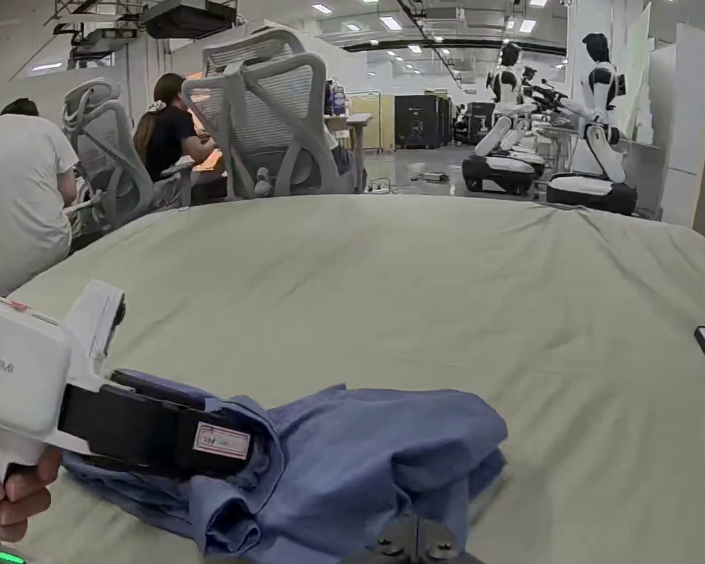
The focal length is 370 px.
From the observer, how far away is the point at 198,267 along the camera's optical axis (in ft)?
2.209

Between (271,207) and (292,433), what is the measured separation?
934 mm

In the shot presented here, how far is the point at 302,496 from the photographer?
0.592 feet

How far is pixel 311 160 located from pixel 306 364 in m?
1.116

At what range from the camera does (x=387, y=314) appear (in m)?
0.432

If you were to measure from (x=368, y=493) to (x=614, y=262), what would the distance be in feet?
1.943

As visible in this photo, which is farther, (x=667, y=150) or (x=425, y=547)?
(x=667, y=150)

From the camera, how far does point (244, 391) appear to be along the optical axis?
1.082ft

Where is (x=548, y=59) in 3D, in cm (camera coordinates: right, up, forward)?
(324.1, 427.1, 551.0)

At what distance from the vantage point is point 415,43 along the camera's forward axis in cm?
634.9

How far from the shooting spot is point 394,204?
3.189ft

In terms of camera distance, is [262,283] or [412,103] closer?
[262,283]

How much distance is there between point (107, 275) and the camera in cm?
75.0

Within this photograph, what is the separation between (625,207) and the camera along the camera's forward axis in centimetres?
222.7

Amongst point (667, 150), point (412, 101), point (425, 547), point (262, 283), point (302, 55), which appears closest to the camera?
point (425, 547)

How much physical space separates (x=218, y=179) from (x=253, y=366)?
1798 millimetres

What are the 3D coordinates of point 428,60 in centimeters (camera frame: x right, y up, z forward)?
(123.3, 434.7, 643.6)

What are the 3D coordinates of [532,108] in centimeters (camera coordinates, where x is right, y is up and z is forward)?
(152.3, 165.9, 293.7)

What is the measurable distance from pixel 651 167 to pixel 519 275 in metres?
3.047

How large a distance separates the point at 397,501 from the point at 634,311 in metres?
0.414

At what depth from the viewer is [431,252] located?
0.615 meters

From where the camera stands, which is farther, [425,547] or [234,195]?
[234,195]

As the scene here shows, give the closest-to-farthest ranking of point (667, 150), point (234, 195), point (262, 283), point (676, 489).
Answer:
1. point (676, 489)
2. point (262, 283)
3. point (234, 195)
4. point (667, 150)
